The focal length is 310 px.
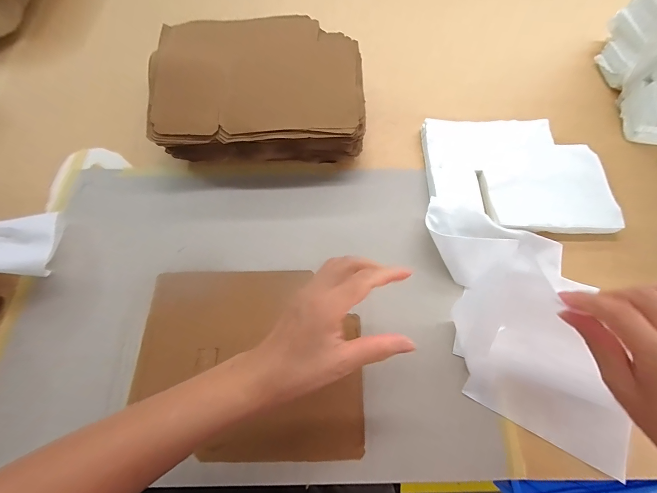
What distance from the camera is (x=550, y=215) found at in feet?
1.275

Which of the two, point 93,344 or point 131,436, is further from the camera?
point 93,344

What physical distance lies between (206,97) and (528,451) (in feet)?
1.744

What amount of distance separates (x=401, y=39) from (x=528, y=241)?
1.369 ft

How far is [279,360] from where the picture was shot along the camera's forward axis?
0.762 feet

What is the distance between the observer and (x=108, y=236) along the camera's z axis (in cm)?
41.0

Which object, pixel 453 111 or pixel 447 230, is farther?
pixel 453 111

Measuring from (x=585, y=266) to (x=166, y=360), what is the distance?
510mm

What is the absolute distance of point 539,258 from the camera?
376 millimetres

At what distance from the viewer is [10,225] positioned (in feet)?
1.194

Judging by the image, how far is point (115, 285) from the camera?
0.385 metres

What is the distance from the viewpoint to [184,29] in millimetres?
437

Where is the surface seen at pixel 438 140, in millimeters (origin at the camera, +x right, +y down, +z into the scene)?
(160, -153, 434)

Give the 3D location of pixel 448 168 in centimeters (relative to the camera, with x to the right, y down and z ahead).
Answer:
(16.8, -10.9, 42.0)

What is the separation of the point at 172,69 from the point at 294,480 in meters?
0.485

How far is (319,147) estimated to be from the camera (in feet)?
1.356

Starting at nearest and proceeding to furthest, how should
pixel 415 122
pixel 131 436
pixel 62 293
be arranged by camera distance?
1. pixel 131 436
2. pixel 62 293
3. pixel 415 122

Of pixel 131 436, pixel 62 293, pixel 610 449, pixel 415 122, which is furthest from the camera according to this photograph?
pixel 415 122

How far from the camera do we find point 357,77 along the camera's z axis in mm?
413

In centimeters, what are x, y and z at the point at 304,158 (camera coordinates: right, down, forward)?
(-3.2, -12.3, 42.3)

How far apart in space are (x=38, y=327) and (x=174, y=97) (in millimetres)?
306

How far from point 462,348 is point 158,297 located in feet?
1.146

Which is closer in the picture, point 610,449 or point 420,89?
point 610,449
